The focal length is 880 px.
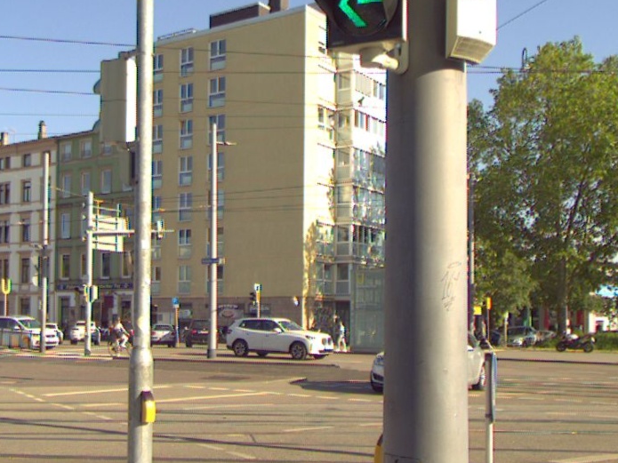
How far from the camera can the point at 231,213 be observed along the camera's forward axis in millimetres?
64656

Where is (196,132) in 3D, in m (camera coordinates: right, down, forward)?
(-8.70, -7.23, 66.86)

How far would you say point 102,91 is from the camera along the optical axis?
5757mm

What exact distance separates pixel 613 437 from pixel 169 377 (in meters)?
11.2

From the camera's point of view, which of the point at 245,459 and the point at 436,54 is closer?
the point at 436,54

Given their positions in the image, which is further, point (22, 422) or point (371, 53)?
point (22, 422)

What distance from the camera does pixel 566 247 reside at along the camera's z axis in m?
59.4

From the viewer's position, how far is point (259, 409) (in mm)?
13908

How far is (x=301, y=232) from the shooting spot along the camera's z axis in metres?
62.1

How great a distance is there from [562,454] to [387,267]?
307 inches

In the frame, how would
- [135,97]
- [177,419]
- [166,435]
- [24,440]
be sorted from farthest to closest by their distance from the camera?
[177,419]
[166,435]
[24,440]
[135,97]

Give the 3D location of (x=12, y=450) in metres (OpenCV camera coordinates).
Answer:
(-3.23, 2.29, 9.08)

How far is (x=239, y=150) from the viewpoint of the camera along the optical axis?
64768 mm

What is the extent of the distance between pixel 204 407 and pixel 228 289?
5021 cm

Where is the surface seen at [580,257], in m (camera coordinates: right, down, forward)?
(18.57, 1.88, 65.05)

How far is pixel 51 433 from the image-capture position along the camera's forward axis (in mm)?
10638

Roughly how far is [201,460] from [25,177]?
71.7m

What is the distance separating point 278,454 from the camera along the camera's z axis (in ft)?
30.7

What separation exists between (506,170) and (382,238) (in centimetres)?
6133

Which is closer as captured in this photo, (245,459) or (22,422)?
(245,459)

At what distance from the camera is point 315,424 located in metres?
12.3

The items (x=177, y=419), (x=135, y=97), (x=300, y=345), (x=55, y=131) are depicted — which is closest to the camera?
(x=135, y=97)

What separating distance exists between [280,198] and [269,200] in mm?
904
